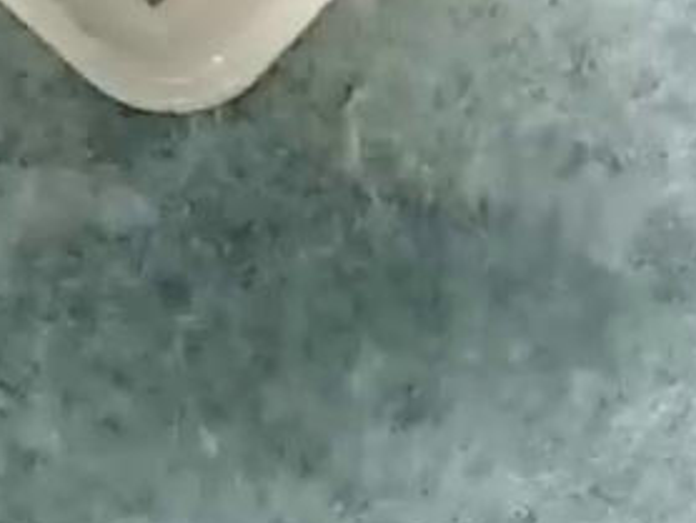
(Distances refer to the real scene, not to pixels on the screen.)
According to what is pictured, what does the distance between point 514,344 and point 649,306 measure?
0.023 metres

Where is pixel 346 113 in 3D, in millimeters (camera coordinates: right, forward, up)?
(0, 188, 24)

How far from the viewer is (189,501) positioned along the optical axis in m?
0.179

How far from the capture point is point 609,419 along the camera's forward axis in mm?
175

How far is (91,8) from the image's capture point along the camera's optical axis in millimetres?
162

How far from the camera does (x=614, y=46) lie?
7.35 inches

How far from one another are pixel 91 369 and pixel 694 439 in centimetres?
9.6

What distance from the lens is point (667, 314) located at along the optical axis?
7.00 inches

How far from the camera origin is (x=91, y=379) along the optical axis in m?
0.184

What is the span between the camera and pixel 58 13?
18.8cm

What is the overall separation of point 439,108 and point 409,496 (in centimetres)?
6.3

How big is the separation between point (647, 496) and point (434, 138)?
0.067m

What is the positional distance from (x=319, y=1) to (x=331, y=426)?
0.223 ft

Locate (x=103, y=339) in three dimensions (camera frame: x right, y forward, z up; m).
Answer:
(-0.038, 0.185, -0.012)

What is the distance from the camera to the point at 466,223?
183mm

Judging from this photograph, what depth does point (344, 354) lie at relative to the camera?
18.1 centimetres

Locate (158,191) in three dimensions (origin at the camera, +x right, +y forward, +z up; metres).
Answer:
(-0.030, 0.188, 0.011)
